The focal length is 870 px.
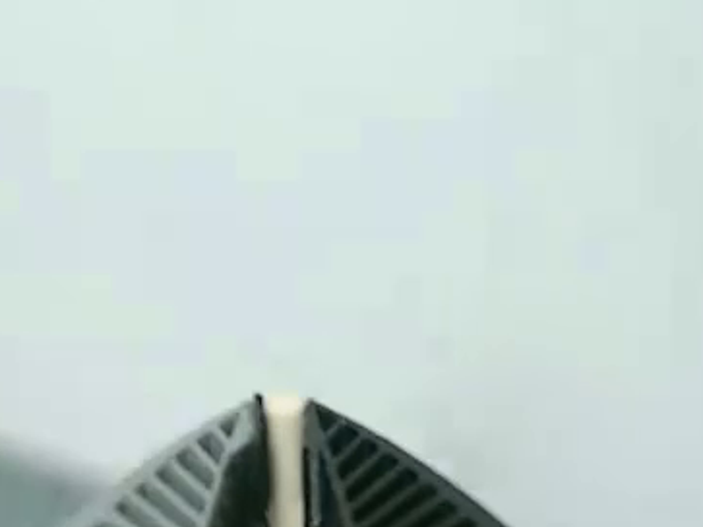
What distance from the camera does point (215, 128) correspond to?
0.463 m

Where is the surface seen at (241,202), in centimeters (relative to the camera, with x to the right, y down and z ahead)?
(-6.1, -3.3, 48.1)

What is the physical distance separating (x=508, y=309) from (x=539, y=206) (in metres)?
0.064

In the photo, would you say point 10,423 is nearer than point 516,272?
No

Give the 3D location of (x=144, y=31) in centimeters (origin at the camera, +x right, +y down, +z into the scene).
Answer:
(-10.4, -11.6, 44.3)

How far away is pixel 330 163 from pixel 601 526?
28.8 centimetres

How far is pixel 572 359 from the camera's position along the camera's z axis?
494mm

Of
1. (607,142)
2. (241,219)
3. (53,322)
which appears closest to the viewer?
(607,142)

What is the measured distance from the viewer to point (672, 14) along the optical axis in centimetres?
40.2

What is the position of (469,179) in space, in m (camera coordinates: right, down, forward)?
(0.061, -0.044, 0.454)

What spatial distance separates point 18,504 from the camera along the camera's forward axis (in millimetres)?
496

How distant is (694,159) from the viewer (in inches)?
16.93

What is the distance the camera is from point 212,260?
501 mm

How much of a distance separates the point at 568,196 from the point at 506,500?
0.689ft

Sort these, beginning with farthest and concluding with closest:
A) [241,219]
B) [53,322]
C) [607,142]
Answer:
1. [53,322]
2. [241,219]
3. [607,142]

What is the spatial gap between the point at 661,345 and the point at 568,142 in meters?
0.131

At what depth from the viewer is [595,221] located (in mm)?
453

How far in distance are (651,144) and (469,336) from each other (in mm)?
145

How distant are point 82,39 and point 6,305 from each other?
0.179m

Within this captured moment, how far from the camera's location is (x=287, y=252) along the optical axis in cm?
49.0

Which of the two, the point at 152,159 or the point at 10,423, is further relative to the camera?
the point at 10,423

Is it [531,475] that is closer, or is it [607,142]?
[607,142]

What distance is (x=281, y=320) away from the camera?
1.679 ft
